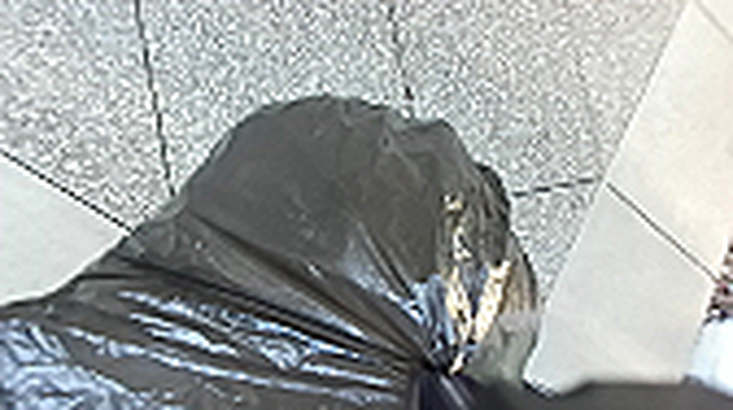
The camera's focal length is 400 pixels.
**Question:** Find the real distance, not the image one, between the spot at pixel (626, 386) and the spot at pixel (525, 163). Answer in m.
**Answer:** About 1.048 metres

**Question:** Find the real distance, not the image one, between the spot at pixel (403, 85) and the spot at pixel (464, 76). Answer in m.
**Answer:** About 0.190 metres

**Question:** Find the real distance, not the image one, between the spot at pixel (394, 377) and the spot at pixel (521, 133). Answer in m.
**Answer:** About 1.093 metres

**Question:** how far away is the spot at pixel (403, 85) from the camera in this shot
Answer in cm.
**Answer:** About 99.7 centimetres

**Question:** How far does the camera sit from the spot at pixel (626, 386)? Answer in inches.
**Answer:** About 5.3 inches

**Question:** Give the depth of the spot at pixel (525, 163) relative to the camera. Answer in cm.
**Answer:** About 110.4 centimetres

